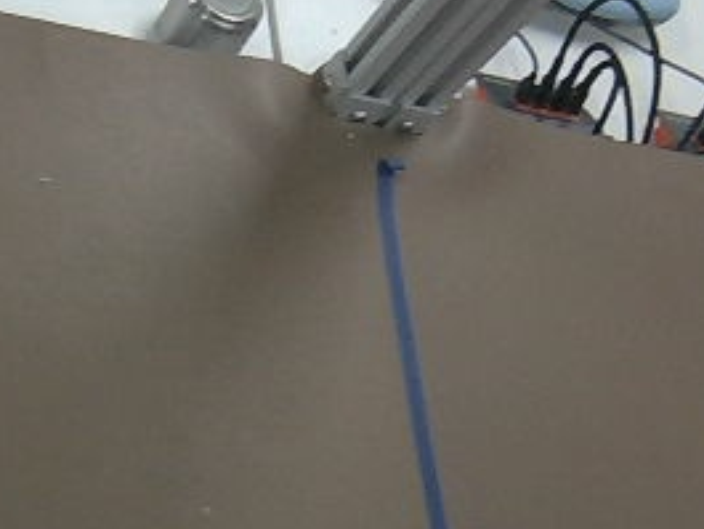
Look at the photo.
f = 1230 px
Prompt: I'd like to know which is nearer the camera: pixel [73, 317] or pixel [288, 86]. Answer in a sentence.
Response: Checking pixel [73, 317] against pixel [288, 86], the one with less depth is pixel [73, 317].

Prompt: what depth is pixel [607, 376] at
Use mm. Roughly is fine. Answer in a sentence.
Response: The camera is separated from pixel [607, 376] by 731 millimetres.

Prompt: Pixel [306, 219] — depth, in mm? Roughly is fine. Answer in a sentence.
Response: The range from the camera to pixel [306, 219] is 674 millimetres.

